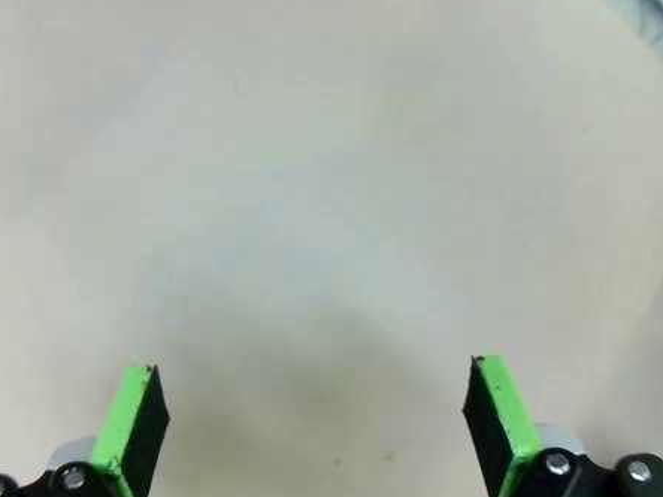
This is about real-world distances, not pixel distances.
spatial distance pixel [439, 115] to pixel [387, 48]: 1.8 inches
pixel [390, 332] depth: 10.3 inches
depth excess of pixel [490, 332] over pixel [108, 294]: 1.5 inches
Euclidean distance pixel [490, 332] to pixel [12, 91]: 10.7 inches
